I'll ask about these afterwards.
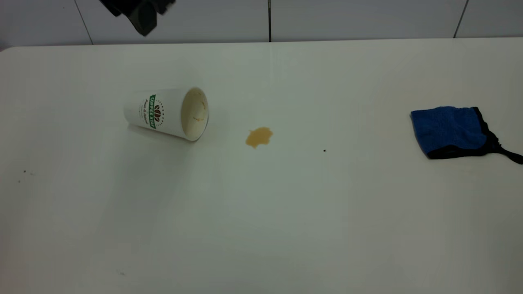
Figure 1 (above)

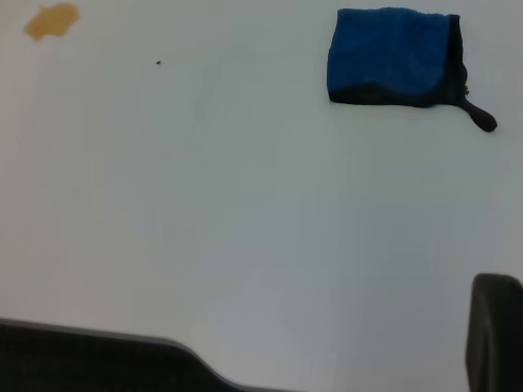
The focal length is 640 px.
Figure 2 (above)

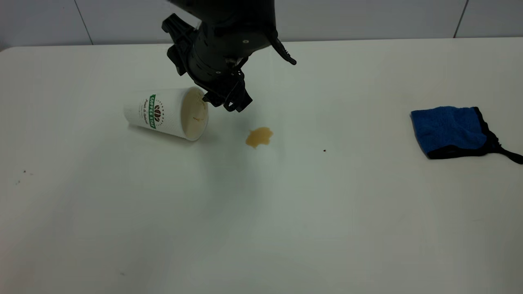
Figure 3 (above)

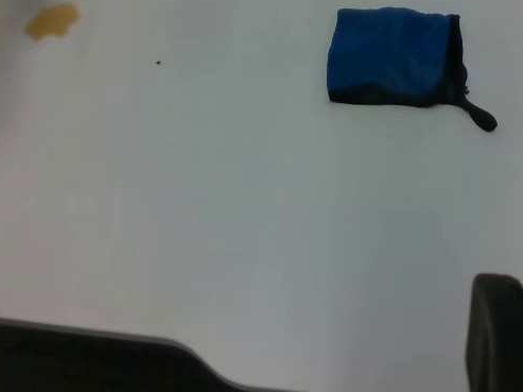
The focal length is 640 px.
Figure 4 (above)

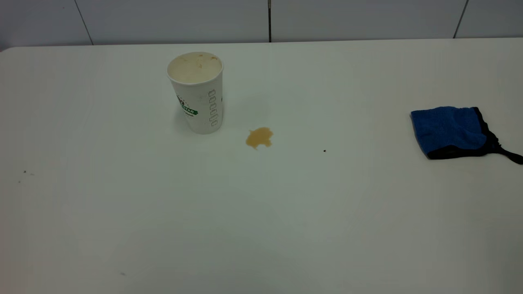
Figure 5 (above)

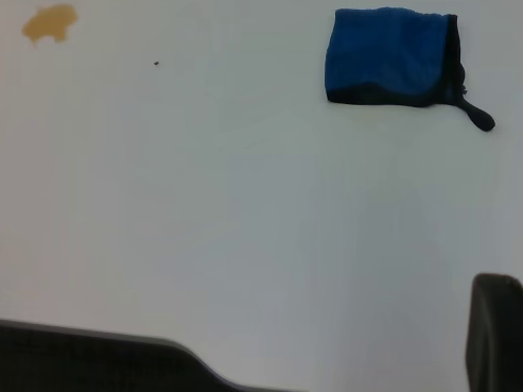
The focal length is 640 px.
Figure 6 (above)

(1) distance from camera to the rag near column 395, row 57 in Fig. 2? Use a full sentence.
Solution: The estimated depth of the rag near column 395, row 57 in Fig. 2 from the camera is 23.1 inches.
